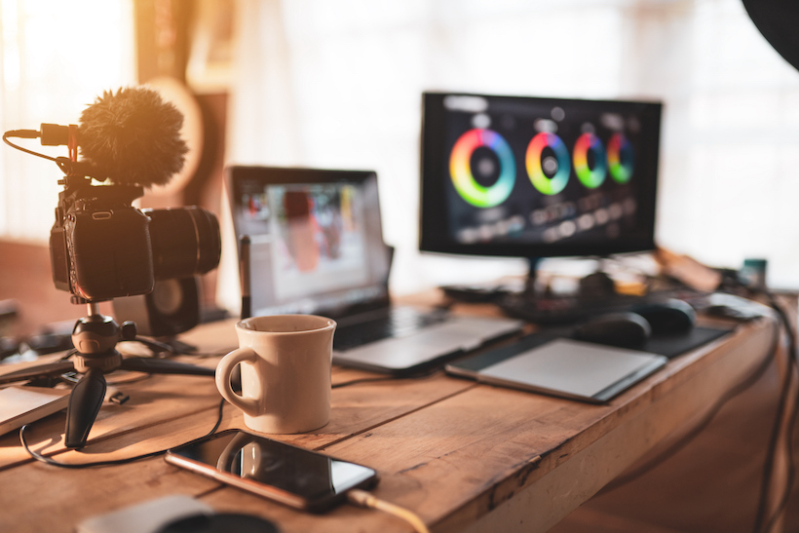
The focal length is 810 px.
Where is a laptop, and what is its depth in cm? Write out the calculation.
Pixel: (340, 268)
Edge pixels: (229, 171), (448, 359)
Size in pixels = sqrt((448 - 229)**2 + (359 - 171)**2) = 289 px
Actual size ~ 36.9 cm
Depth = focal length * actual size / size in pixels = 810 * 36.9 / 289 = 103.4 cm
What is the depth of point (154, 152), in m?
0.773
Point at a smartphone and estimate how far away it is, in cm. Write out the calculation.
Pixel: (273, 469)
Edge pixels: (168, 451), (372, 486)
Size in pixels = sqrt((372 - 168)**2 + (486 - 451)**2) = 207 px
Actual size ~ 15.9 cm
Depth = focal length * actual size / size in pixels = 810 * 15.9 / 207 = 62.2 cm
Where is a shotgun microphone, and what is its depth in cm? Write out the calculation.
Pixel: (119, 139)
Edge pixels: (4, 139), (181, 139)
Size in pixels = 181 - 4 = 177 px
Actual size ~ 16.5 cm
Depth = focal length * actual size / size in pixels = 810 * 16.5 / 177 = 75.5 cm
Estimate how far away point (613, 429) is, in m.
0.769
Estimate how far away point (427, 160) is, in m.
1.174
